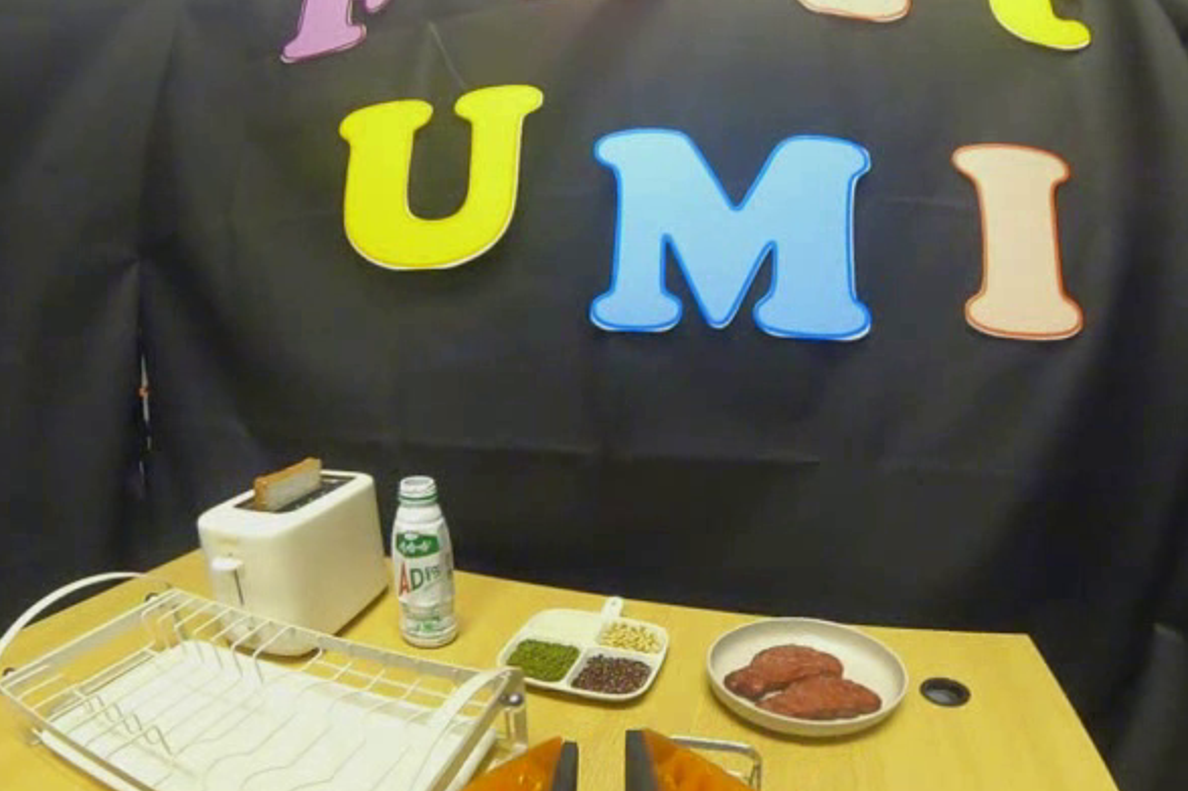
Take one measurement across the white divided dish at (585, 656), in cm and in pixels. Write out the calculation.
True size ≈ 16.7 cm
Edge pixels: (500, 652), (666, 652)
Apparent size = 666 − 500 = 166 px
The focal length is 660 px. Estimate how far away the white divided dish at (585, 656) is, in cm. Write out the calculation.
Depth = focal length × true size ÷ apparent size = 660 × 16.7 ÷ 166 = 66.4 cm
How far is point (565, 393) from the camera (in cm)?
83.4
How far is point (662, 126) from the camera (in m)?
0.733
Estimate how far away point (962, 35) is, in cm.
61.5
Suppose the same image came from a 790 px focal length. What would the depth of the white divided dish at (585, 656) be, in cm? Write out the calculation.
Depth = focal length × true size ÷ apparent size = 790 × 16.7 ÷ 166 = 79.5 cm
